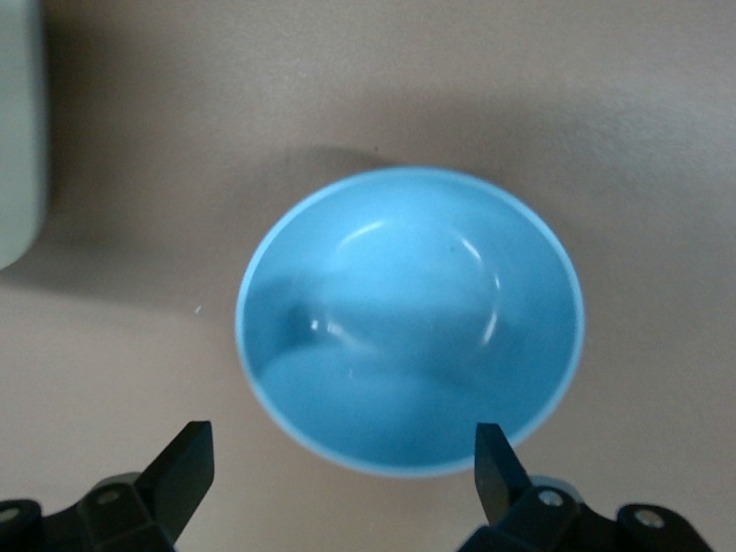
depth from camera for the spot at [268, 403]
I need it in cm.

18.7

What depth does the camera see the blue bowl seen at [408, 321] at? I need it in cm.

21.2

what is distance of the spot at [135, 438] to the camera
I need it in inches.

9.9

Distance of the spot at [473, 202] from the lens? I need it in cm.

18.8

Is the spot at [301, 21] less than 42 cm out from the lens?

yes

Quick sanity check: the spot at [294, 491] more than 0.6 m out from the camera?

no

